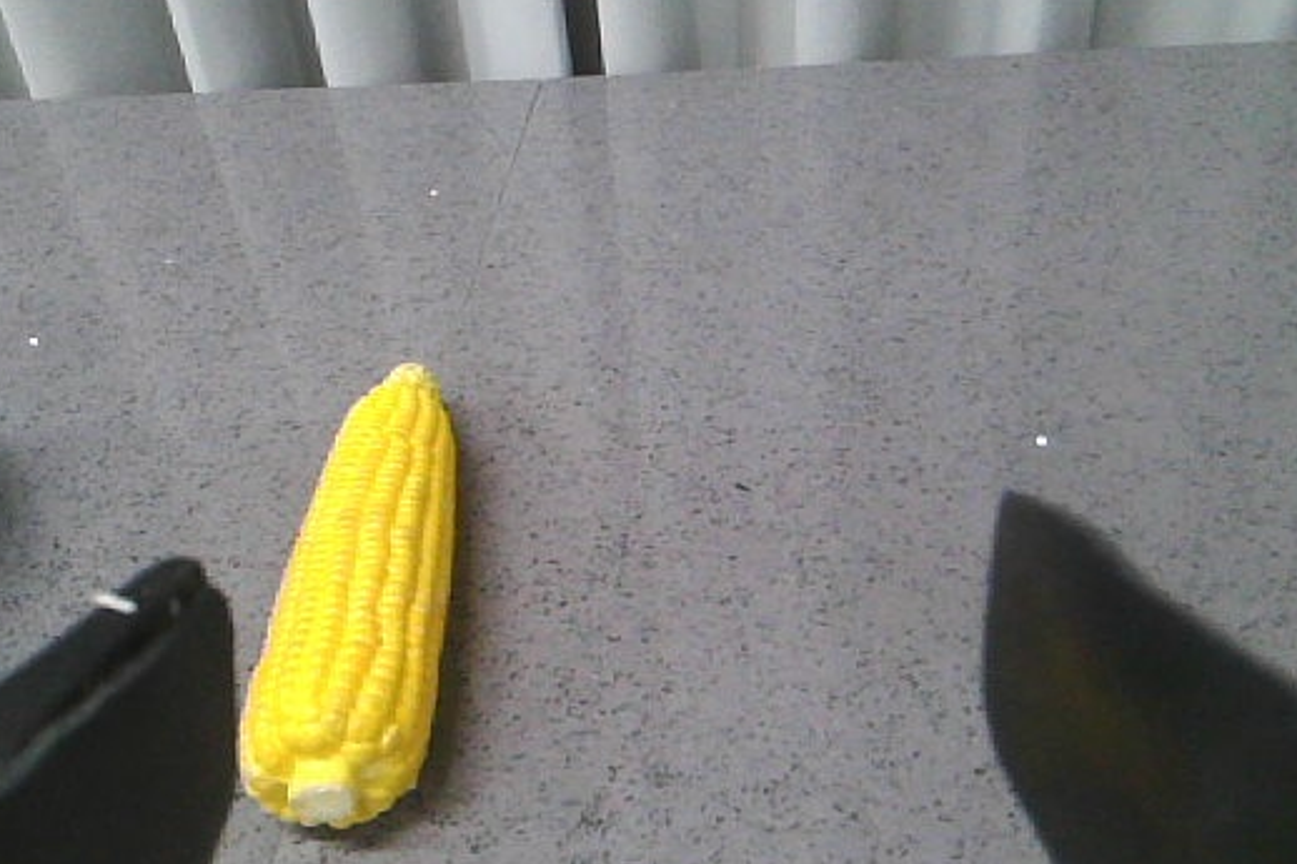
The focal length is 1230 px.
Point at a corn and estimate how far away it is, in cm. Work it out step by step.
Location: (354, 592)
Edges: (282, 581), (449, 610)
Apparent size = sqrt((449 - 282)^2 + (610 - 581)^2) = 169 px
Actual size: about 4.9 cm
Distance = focal length * actual size / apparent size = 1230 * 4.9 / 169 = 35.7 cm
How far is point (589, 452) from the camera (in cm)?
45.5
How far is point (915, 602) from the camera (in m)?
0.382
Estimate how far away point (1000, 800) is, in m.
0.324
